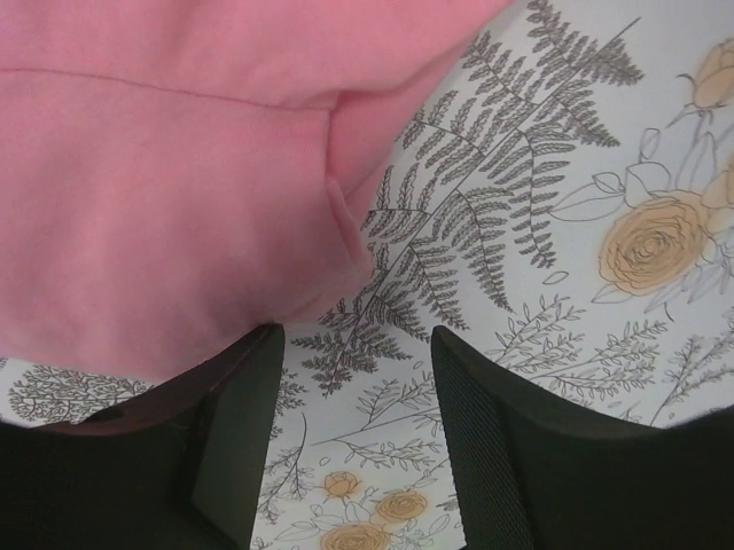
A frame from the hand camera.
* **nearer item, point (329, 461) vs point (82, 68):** point (82, 68)
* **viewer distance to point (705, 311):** 0.18m
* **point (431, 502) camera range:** 0.24m
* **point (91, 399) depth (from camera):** 0.18m
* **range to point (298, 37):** 0.09m
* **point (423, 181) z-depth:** 0.14m
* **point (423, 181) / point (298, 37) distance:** 0.06m
